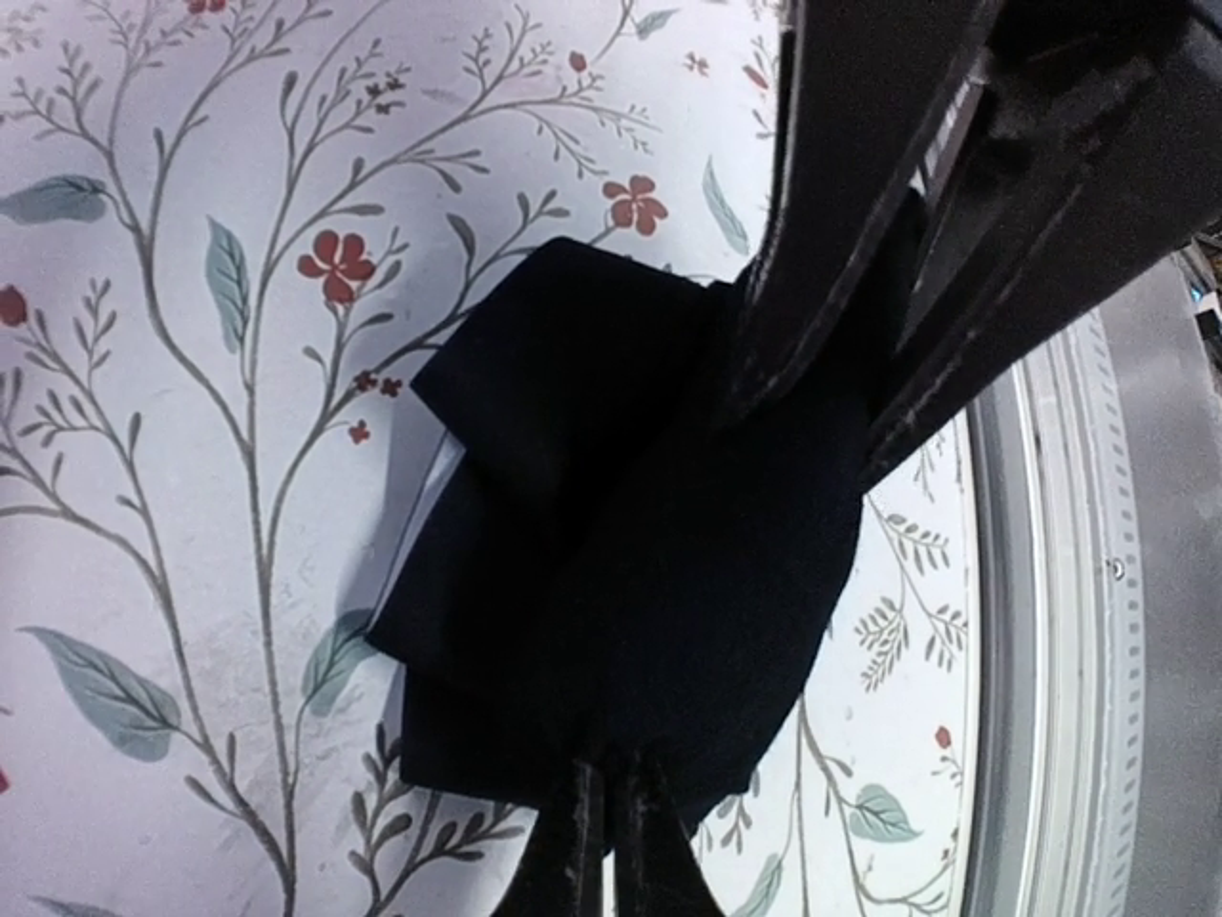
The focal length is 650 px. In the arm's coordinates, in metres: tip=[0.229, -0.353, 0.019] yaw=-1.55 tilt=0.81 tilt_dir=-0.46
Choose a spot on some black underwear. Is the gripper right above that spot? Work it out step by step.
Black underwear: at (631, 572)
Where the gripper would land: (560, 754)
Offset right in the picture ≈ -0.003 m
Offset up in the picture ≈ 0.033 m
Picture right, in the arm's axes = (cos(yaw), sin(yaw)) = (cos(-1.55), sin(-1.55)) = (0.021, -1.000)
Picture up, in the arm's axes = (-sin(yaw), cos(yaw)) = (1.000, 0.021)
Move = offset right · picture right + offset up · picture up = -0.003 · (0.021, -1.000) + 0.033 · (1.000, 0.021) = (0.033, 0.004) m
New position = tip + move = (0.229, -0.353) + (0.033, 0.004) = (0.262, -0.349) m
Length of the move = √(0.033² + 0.004²) = 0.033 m
Lined up (within 0.02 m)? 0.033 ≥ 0.02, so no
